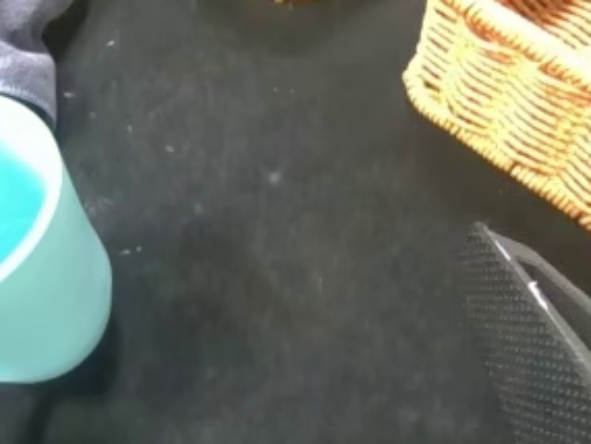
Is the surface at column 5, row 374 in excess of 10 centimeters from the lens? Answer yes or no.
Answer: yes
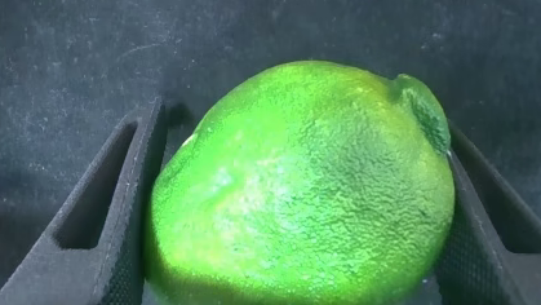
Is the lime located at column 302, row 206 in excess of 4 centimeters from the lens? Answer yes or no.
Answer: yes
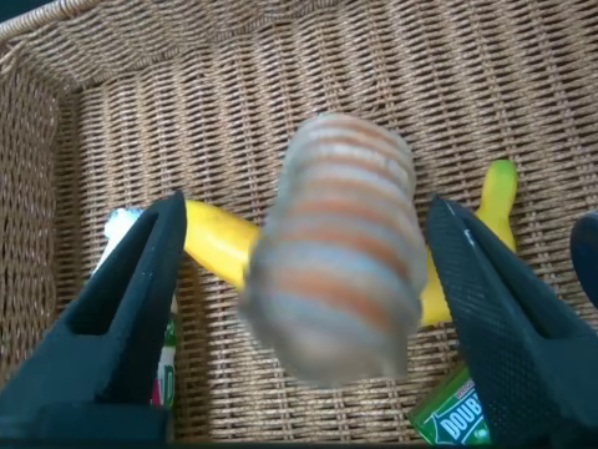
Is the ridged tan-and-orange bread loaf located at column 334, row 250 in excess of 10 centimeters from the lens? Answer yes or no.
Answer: yes
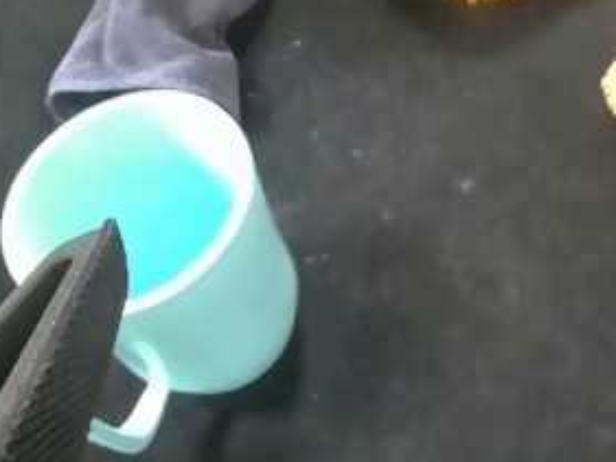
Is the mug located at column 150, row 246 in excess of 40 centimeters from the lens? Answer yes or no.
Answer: no
